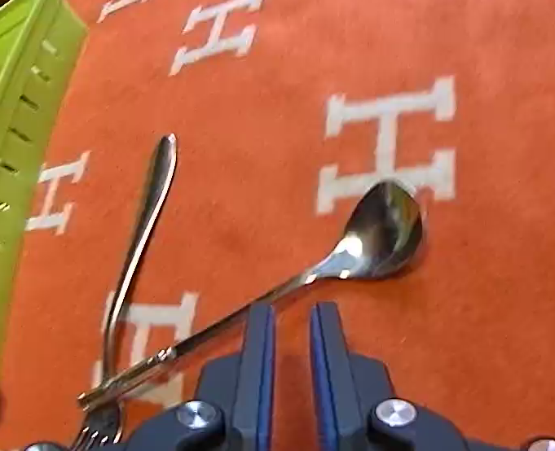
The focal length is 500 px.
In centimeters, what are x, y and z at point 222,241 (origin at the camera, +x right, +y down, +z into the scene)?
(-2.0, 0.6, 17.6)

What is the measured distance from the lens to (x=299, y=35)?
0.643 ft

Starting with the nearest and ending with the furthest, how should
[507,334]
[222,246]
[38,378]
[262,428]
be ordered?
[262,428] → [507,334] → [222,246] → [38,378]

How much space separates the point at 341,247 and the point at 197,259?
57mm

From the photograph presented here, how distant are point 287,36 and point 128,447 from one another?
17.4 centimetres

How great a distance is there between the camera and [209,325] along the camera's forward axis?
0.166 metres

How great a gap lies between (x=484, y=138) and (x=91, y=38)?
25.0 cm

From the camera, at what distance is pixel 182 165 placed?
20.0 centimetres

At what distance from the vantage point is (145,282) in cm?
18.7

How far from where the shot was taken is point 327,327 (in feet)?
0.374

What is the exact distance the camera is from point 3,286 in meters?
0.224

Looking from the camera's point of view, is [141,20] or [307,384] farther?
[141,20]

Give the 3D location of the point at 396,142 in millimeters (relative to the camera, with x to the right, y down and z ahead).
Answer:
(39, -27, 157)

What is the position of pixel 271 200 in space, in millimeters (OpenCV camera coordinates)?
(-2, -9, 173)

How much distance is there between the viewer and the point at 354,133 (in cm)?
16.6

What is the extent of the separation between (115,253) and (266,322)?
10.8cm

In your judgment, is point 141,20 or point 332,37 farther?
point 141,20

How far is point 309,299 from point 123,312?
7.9 cm

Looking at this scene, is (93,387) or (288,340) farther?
(93,387)

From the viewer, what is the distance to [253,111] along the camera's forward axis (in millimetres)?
193

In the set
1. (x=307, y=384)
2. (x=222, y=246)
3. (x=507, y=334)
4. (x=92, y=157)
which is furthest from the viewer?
(x=92, y=157)

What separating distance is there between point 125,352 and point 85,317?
3.0 centimetres

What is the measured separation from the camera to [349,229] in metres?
0.150
